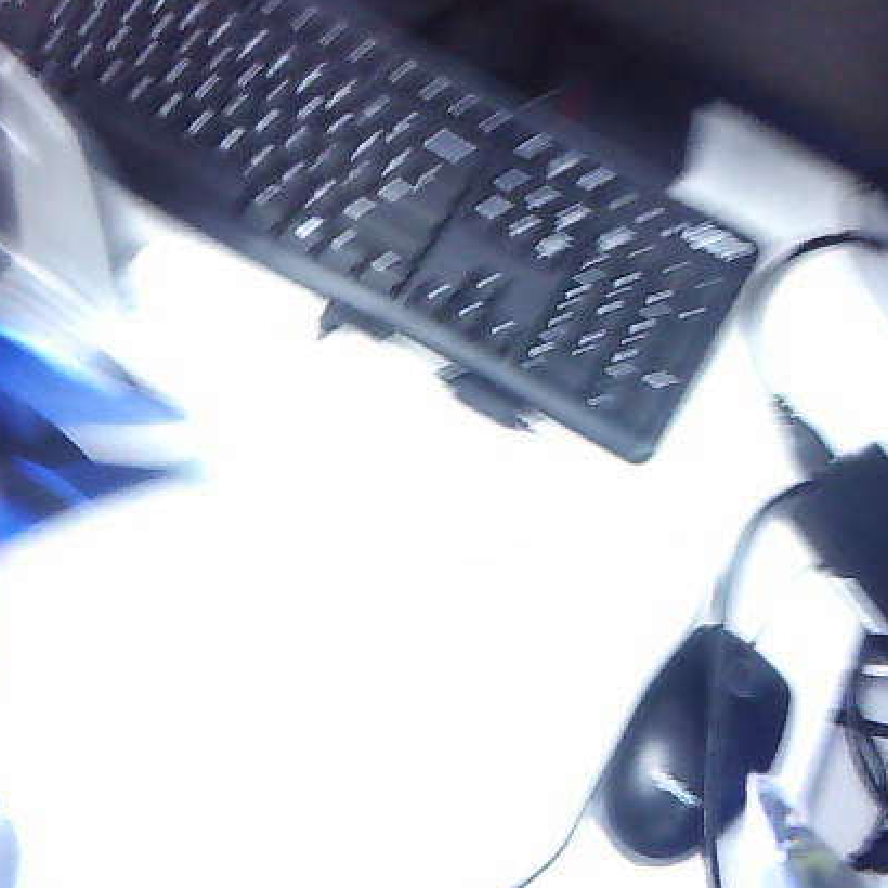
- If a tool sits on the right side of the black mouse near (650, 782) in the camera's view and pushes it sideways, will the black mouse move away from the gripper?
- no
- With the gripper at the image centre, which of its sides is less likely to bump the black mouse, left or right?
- left
